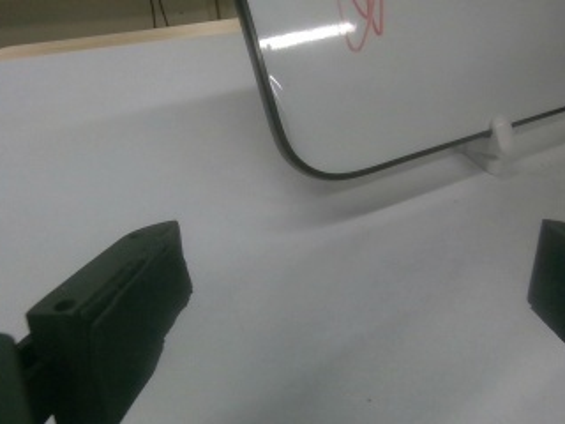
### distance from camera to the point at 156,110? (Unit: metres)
The point at 156,110 sits about 0.293 m away.

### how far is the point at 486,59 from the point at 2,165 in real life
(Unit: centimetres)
The distance is about 30.0 cm.

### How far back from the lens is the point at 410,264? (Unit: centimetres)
Its depth is about 18.6 cm.

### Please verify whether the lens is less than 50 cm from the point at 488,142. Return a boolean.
true

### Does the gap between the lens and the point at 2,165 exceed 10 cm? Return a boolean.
true

